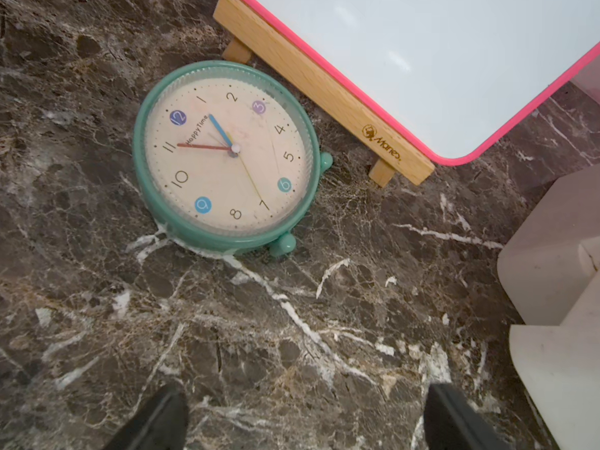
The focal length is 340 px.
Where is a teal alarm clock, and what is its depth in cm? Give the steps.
Location: (230, 164)
Edge pixels: (136, 119), (313, 196)
Apparent size = sqrt((313 - 136)^2 + (196 - 119)^2) = 193 px
Actual size ≈ 11.9 cm
Depth = focal length * actual size / apparent size = 340 * 11.9 / 193 = 21.0 cm
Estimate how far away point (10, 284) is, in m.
0.192
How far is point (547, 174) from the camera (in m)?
0.409
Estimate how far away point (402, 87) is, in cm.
23.8
